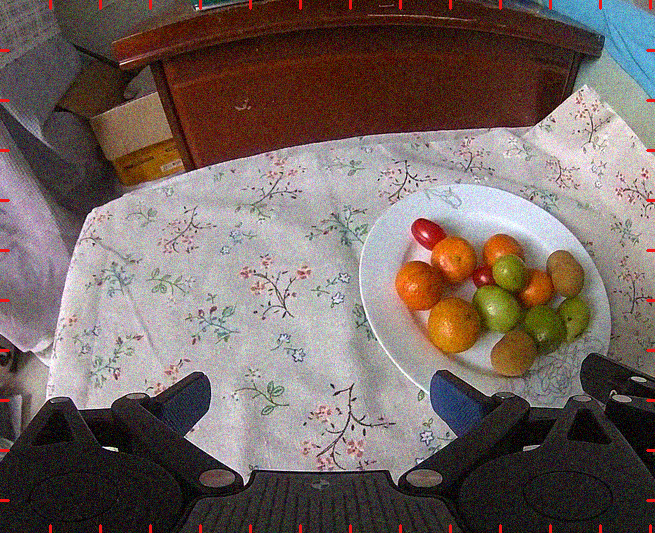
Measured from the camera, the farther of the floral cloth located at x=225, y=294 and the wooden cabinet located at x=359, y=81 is the wooden cabinet.
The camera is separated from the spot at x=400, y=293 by 22.5 centimeters.
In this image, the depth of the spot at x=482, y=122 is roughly 35.1 centimeters.
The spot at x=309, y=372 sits 21.6 centimeters from the camera.
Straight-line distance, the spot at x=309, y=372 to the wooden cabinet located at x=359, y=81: 25.4 centimeters.
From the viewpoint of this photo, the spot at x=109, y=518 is 3.9 centimeters away.
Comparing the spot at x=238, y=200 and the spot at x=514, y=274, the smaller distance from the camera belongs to the spot at x=514, y=274.
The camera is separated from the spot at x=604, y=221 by 28.1 centimeters.
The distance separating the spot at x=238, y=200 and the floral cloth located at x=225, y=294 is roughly 10.2 centimeters.
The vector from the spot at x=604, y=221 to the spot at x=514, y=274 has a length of 18.7 centimeters.
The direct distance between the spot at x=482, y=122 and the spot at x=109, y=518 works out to 43.1 centimeters.
